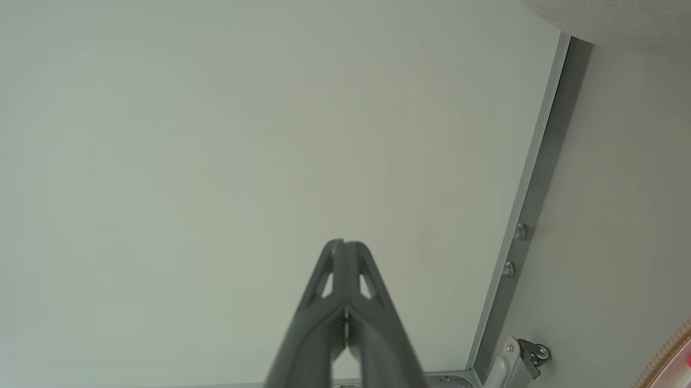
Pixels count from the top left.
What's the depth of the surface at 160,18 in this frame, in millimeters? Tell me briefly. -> 535 millimetres.
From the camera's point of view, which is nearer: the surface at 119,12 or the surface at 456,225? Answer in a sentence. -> The surface at 119,12 is the nearer one.
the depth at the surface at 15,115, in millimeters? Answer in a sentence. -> I'd say 554 millimetres.
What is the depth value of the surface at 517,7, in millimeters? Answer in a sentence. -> The depth is 578 millimetres.
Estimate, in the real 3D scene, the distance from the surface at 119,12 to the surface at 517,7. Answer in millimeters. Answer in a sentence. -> It's about 590 millimetres.
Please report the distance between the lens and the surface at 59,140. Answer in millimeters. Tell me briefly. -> 577 millimetres.
